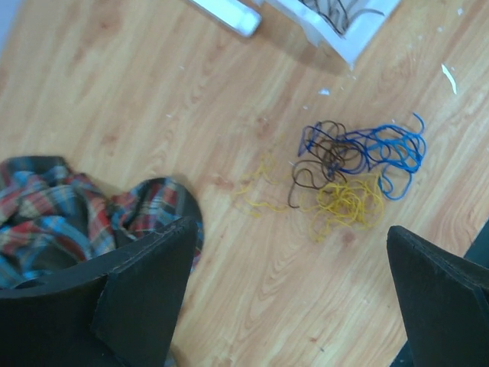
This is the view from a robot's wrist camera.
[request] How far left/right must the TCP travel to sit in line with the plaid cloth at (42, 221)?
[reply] 0.309 meters left or so.
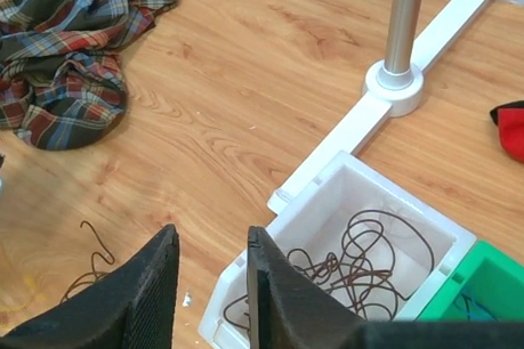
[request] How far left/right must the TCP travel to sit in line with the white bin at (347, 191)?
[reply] 0.098 meters right or so.
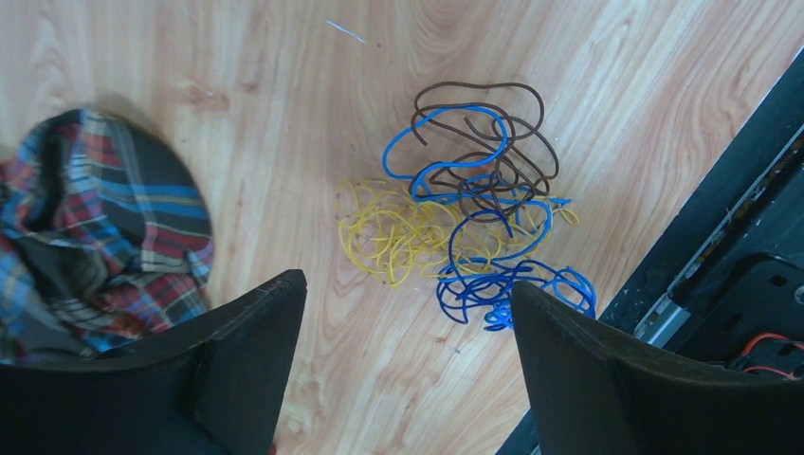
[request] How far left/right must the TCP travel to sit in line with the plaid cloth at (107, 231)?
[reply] 0.202 meters left or so.
